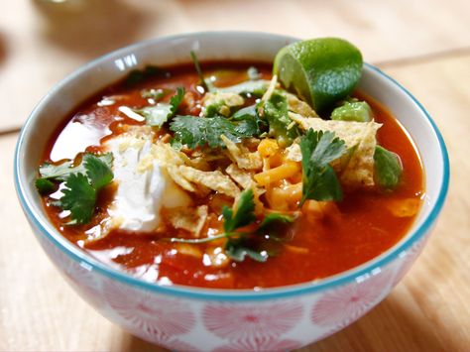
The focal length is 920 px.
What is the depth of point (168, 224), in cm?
32.1
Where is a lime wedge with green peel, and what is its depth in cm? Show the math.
Pixel: (319, 69)
Opposite edges: (273, 68), (361, 71)
Size in pixels = √((361 − 273)² + (71 − 68)²) = 88 px
Physical size ≈ 3.6 cm
Depth = focal length × physical size ÷ size in pixels = 920 × 3.6 ÷ 88 = 37.6 cm
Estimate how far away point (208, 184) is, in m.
0.326
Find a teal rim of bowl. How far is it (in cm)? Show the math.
Pixel: (231, 293)
Opposite edges: (20, 201), (430, 228)
Size in pixels = √((430 − 20)² + (228 − 201)²) = 411 px
Physical size ≈ 12.5 cm
Depth = focal length × physical size ÷ size in pixels = 920 × 12.5 ÷ 411 = 28.0 cm
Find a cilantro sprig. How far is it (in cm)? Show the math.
Pixel: (246, 238)
Opposite edges: (170, 240), (293, 220)
Size in pixels = √((293 − 170)² + (240 − 220)²) = 125 px
Physical size ≈ 4.2 cm
Depth = focal length × physical size ÷ size in pixels = 920 × 4.2 ÷ 125 = 30.9 cm
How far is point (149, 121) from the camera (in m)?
0.372
